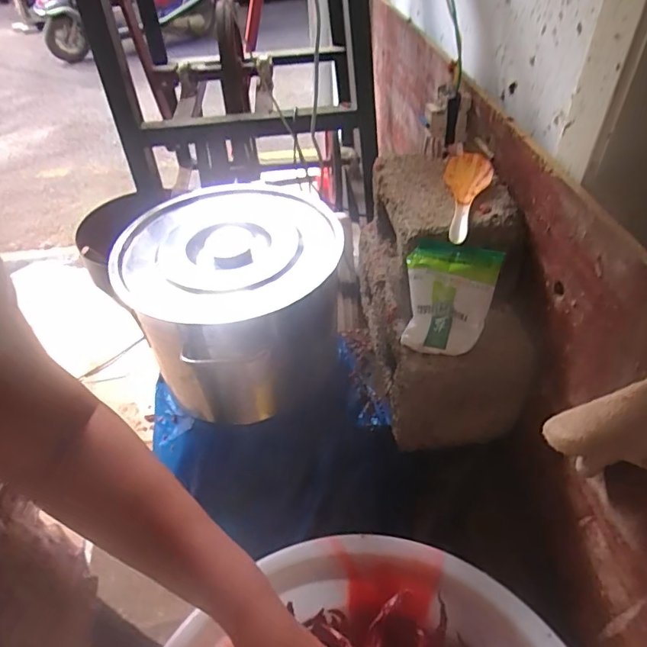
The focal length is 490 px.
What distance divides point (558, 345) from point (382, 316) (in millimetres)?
260

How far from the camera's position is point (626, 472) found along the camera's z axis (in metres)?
0.518

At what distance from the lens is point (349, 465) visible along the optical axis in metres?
0.854

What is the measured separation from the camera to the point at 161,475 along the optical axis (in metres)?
0.391

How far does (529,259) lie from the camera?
673 millimetres

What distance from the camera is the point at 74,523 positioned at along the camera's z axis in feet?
1.209

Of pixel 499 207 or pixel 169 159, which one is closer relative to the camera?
pixel 499 207

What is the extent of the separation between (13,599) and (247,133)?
87.8 cm

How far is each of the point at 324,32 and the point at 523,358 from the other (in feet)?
3.841

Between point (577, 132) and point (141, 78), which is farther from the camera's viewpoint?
point (141, 78)

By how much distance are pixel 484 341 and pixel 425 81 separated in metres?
0.634

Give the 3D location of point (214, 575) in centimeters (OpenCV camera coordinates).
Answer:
(-7.8, 18.2, 35.5)

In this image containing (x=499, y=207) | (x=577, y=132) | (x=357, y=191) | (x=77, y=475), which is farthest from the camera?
(x=357, y=191)

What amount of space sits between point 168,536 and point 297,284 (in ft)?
1.606

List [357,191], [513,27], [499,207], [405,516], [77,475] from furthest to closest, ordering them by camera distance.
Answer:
[357,191] > [405,516] > [513,27] > [499,207] > [77,475]

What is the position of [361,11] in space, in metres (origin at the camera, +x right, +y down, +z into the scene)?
(0.068, -0.561, 0.884)

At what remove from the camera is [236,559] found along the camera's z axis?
36.7 cm

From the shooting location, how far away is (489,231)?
655mm

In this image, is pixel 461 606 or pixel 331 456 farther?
pixel 331 456

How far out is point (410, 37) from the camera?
111.5cm

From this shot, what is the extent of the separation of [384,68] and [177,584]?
4.331ft

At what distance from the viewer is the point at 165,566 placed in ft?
1.184

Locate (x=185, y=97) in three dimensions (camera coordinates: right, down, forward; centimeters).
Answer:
(-31.4, -51.3, 111.6)
